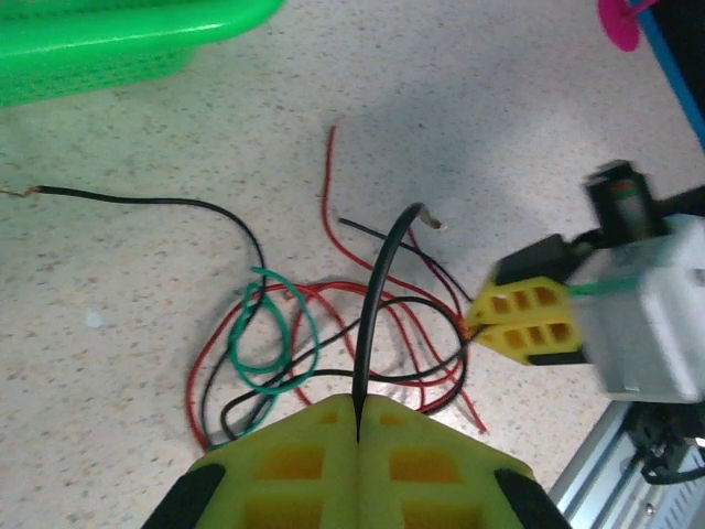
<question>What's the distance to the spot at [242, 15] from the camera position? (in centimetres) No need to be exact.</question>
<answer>Approx. 17 centimetres</answer>
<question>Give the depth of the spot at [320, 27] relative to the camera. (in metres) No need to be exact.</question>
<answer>Approx. 0.30 metres</answer>
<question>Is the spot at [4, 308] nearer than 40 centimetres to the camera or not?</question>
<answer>Yep</answer>
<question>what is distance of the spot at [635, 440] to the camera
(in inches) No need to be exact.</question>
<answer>Approx. 15 inches</answer>
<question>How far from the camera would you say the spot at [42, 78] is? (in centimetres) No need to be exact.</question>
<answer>Approx. 18 centimetres</answer>
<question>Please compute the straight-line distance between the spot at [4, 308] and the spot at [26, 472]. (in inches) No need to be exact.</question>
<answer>Approx. 3 inches</answer>
